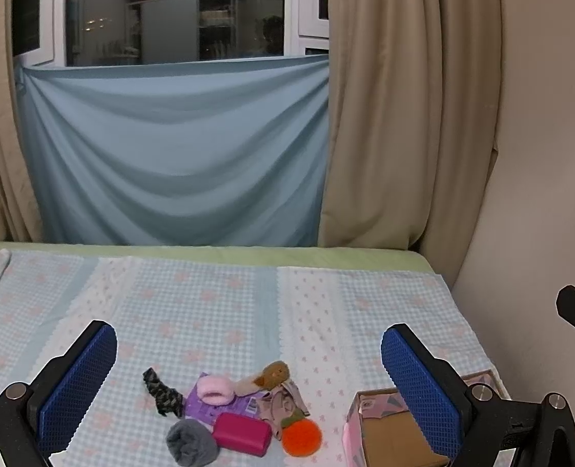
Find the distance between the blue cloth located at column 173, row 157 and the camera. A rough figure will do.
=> 1028 mm.
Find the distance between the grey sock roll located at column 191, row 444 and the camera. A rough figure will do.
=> 437 mm.
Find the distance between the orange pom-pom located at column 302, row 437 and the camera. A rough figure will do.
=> 484 mm.
